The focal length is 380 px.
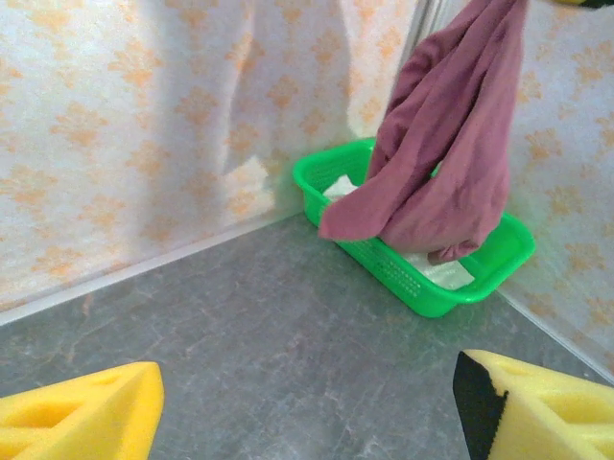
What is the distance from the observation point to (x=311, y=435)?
0.424 metres

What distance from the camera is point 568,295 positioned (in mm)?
620

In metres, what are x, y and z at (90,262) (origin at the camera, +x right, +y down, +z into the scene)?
(-0.305, 0.045, 0.540)

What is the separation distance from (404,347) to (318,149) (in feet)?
1.243

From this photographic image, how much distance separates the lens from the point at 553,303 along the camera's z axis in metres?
0.644

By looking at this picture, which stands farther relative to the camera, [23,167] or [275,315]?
[275,315]

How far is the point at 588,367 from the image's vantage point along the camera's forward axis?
0.547 meters

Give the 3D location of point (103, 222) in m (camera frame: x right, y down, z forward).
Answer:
(-0.274, -0.011, 0.516)

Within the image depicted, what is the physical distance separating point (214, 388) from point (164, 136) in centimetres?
32.7

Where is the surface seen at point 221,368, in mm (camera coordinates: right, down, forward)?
(-101, 171, 467)

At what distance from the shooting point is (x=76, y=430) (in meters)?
0.062

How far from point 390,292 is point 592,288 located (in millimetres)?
316

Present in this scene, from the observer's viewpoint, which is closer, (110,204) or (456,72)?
(456,72)

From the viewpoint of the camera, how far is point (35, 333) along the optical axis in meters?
0.466

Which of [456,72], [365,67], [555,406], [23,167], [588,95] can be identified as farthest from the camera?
[365,67]

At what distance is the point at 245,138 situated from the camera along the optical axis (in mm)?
585

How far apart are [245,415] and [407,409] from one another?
7.78 inches

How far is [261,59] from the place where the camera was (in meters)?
0.519

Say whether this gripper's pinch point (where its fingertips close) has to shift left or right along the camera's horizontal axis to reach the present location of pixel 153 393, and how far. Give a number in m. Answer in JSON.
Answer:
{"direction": "left", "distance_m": 0.037}

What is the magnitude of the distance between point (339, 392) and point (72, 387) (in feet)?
1.426

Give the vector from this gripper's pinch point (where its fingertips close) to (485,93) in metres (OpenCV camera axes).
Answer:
(0.174, -0.166, 0.265)

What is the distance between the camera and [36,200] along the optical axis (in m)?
0.444

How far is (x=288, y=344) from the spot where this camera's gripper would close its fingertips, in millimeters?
430

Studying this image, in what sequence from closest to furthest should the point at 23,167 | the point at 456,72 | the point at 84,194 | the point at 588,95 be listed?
the point at 456,72, the point at 23,167, the point at 84,194, the point at 588,95

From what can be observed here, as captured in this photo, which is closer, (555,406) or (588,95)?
(555,406)

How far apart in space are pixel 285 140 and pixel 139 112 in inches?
9.78

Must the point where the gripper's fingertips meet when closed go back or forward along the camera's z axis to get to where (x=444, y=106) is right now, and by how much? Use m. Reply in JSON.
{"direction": "forward", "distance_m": 0.291}
